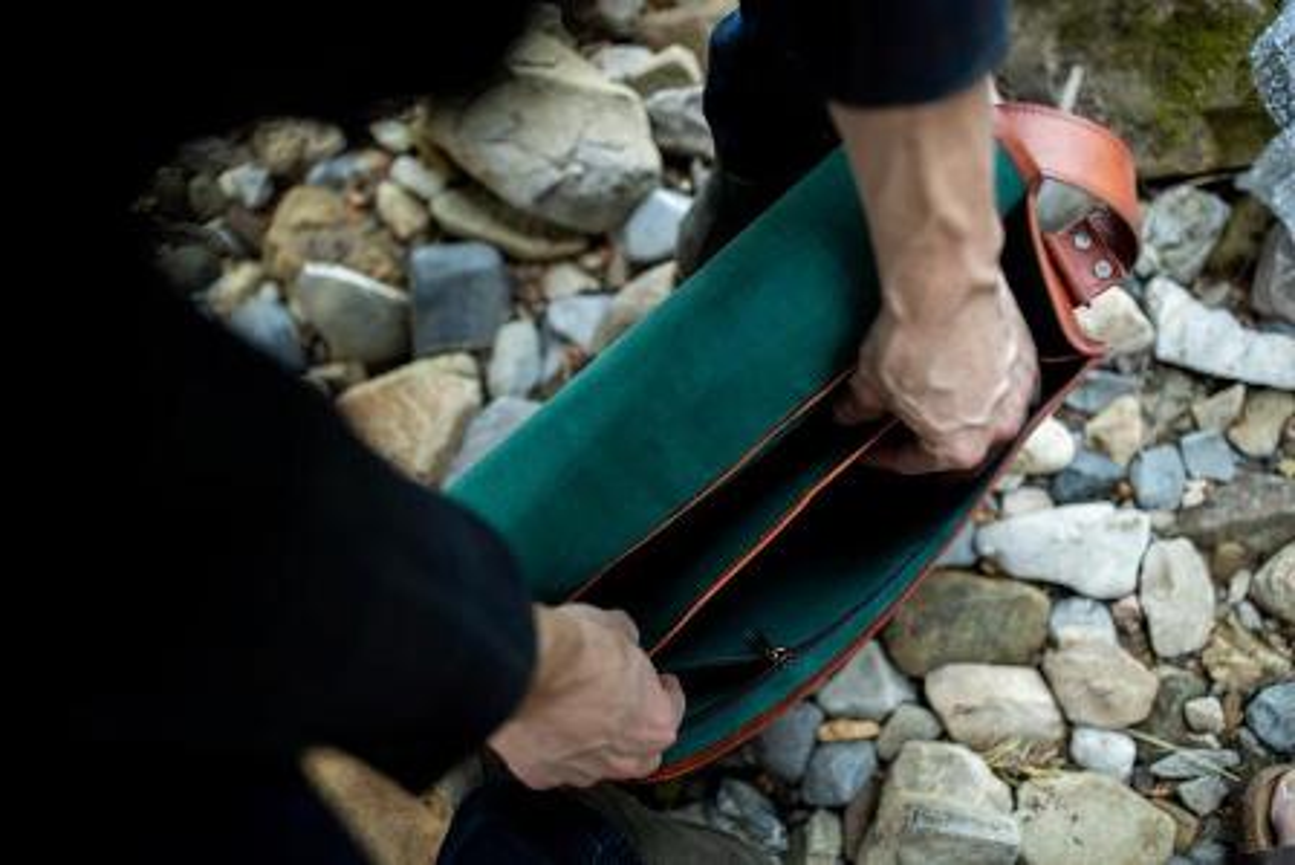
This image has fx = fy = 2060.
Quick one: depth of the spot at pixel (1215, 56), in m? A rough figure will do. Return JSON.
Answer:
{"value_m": 1.43}
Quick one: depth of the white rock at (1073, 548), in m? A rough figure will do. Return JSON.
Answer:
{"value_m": 1.34}
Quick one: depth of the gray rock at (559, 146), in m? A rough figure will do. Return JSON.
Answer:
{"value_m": 1.54}
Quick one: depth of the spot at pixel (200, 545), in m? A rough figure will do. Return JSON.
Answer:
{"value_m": 0.76}
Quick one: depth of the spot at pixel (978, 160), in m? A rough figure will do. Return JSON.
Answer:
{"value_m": 0.92}
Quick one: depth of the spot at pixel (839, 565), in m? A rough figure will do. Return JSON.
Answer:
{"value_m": 1.17}
